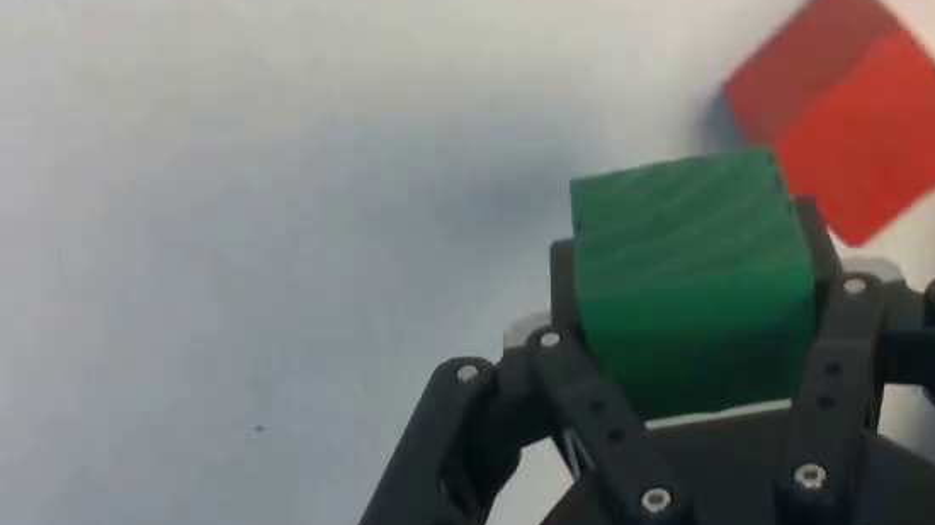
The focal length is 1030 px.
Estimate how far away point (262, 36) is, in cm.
30.2
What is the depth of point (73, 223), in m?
0.334
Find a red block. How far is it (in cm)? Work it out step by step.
Pixel: (867, 124)
Opposite edges: (780, 31), (921, 194)
Apparent size = √((921 - 780)² + (194 - 31)²) = 216 px
Actual size ≈ 6.4 cm
Distance from the camera = focal length × actual size / apparent size = 1030 × 6.4 / 216 = 30.5 cm
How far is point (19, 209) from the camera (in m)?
0.330
